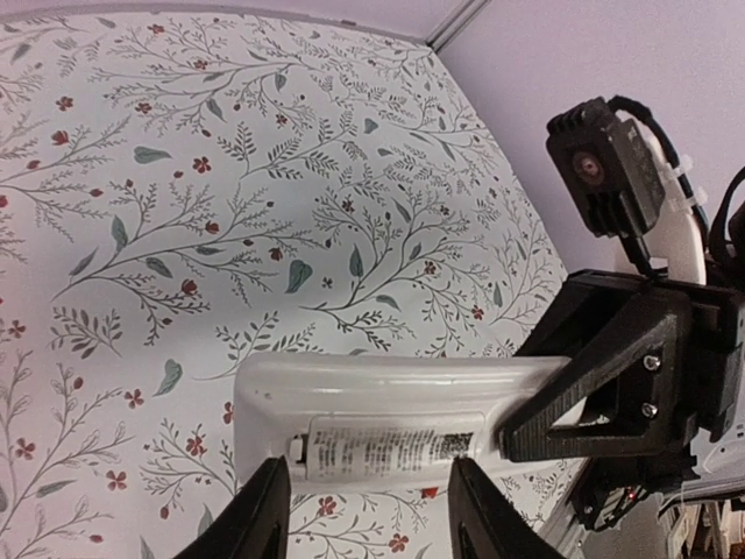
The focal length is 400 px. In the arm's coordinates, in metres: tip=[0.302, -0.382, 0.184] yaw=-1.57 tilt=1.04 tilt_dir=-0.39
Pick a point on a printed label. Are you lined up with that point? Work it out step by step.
Printed label: pixel (350, 447)
Where the gripper would land, going straight down: (334, 476)
Gap right in the image ≈ 0.002 m
Gap up in the image ≈ 0.009 m
Image right, in the arm's axes = (cos(yaw), sin(yaw)) = (cos(-1.57), sin(-1.57)) = (0.001, -1.000)
Image up, in the arm's axes = (-sin(yaw), cos(yaw)) = (1.000, 0.001)
Move = gap right × image right + gap up × image up = 0.002 × (0.001, -1.000) + 0.009 × (1.000, 0.001) = (0.009, -0.002) m
New position = tip + move = (0.302, -0.382) + (0.009, -0.002) = (0.311, -0.384) m
Length of the move = √(0.009² + (-0.002)²) = 0.009 m
Lined up (within 0.02 m)? 0.009 < 0.02, so yes
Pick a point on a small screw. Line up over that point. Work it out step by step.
Small screw: pixel (650, 410)
Where the gripper would land, going straight down: (334, 476)
Gap right in the image ≈ 0.106 m
Gap up in the image ≈ 0.013 m
Image right, in the arm's axes = (cos(yaw), sin(yaw)) = (cos(-1.57), sin(-1.57)) = (0.001, -1.000)
Image up, in the arm's axes = (-sin(yaw), cos(yaw)) = (1.000, 0.001)
Move = gap right × image right + gap up × image up = 0.106 × (0.001, -1.000) + 0.013 × (1.000, 0.001) = (0.013, -0.106) m
New position = tip + move = (0.302, -0.382) + (0.013, -0.106) = (0.315, -0.488) m
Length of the move = √(0.013² + (-0.106)²) = 0.107 m
Lined up already (within 0.02 m)? 0.107 ≥ 0.02, so no
